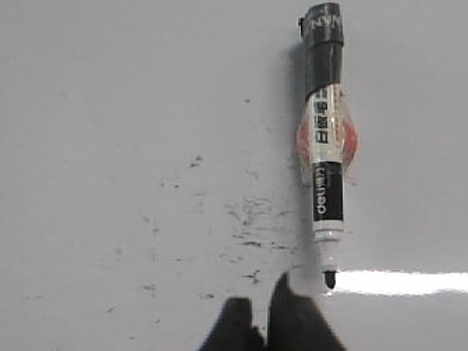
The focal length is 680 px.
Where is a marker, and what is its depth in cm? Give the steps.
Location: (325, 137)
Edges: (327, 3), (327, 287)
Span in pixels = 287 - 3 = 284 px
True span ≈ 13.5 cm
Depth = focal length · true span / span in pixels = 680 · 13.5 / 284 = 32.3 cm
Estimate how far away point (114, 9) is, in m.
0.36
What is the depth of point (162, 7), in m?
0.36
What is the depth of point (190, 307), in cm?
33.2
